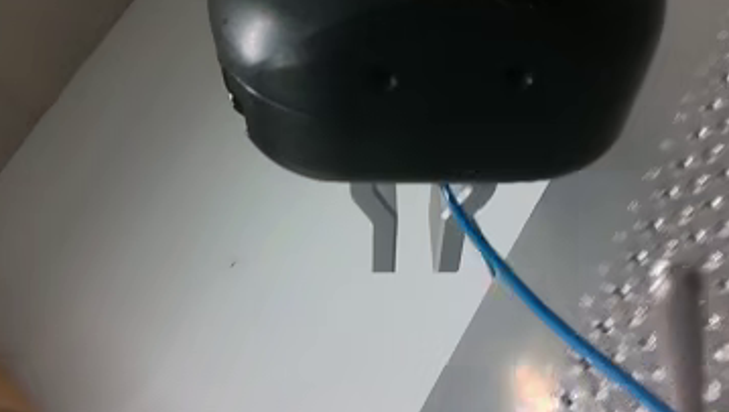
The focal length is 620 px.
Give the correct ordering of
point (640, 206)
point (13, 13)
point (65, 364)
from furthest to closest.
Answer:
1. point (13, 13)
2. point (65, 364)
3. point (640, 206)

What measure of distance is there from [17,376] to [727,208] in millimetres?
1648

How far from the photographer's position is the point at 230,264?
140.8 centimetres

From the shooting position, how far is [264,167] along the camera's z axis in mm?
1529

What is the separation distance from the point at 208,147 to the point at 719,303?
1525mm

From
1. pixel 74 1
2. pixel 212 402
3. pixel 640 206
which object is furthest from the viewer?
pixel 74 1

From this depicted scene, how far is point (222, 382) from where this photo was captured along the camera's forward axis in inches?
48.87

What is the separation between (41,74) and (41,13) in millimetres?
195

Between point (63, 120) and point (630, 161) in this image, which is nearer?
point (630, 161)

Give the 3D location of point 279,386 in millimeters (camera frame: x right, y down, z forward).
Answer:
(-165, 349, 1177)

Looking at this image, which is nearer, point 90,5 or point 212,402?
point 212,402

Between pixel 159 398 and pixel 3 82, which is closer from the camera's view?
pixel 159 398

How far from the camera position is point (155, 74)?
199.4cm

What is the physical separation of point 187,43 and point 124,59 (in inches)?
10.94

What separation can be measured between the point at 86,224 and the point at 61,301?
9.42 inches

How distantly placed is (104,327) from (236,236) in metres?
0.393

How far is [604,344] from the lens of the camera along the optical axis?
29.0 cm

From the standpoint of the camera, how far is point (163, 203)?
1.633 meters

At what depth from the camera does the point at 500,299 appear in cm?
32.6

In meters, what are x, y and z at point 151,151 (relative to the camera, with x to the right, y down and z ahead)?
(-0.608, -0.156, 1.777)

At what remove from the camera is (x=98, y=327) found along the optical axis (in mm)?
1484

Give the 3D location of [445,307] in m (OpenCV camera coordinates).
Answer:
(0.147, 0.184, 1.106)

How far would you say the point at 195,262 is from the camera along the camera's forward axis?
146.1 centimetres
